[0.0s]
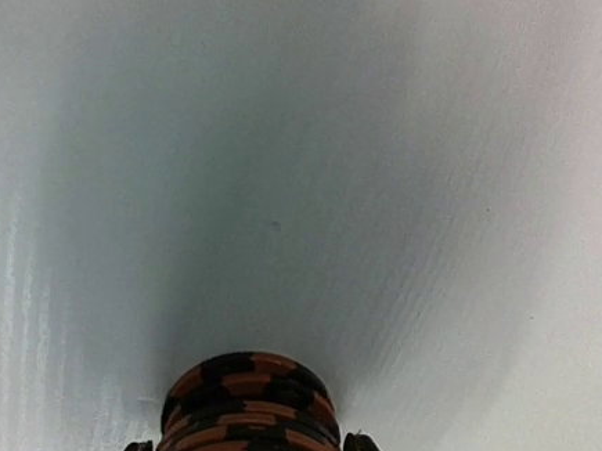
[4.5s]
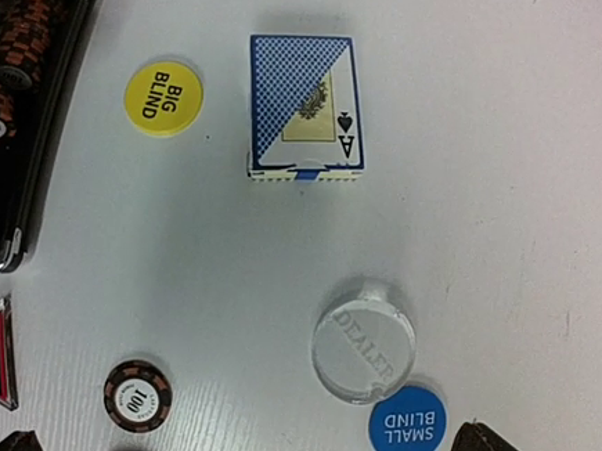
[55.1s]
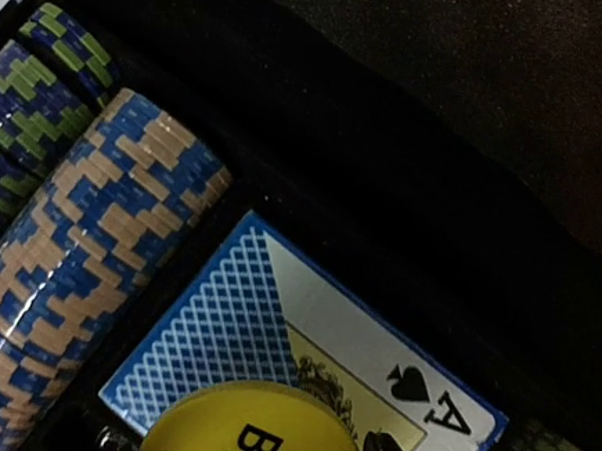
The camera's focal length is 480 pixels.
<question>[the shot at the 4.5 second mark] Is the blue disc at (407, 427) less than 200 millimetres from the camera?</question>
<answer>No.</answer>
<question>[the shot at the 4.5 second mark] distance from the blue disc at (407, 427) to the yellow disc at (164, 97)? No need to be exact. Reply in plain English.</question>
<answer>Going straight from the blue disc at (407, 427) to the yellow disc at (164, 97) covers 253 millimetres.</answer>
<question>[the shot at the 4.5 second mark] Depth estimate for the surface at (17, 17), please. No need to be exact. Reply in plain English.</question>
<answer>From where the picture was taken, the surface at (17, 17) is about 235 millimetres away.</answer>
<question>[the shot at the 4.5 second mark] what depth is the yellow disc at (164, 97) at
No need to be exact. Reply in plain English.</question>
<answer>The depth of the yellow disc at (164, 97) is 282 millimetres.</answer>
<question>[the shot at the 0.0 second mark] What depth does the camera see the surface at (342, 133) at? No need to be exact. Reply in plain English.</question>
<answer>Measured from the camera, the surface at (342, 133) is 89 millimetres away.</answer>
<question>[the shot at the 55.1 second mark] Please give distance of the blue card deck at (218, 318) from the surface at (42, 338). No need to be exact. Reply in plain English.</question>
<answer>The distance of the blue card deck at (218, 318) from the surface at (42, 338) is about 44 millimetres.</answer>
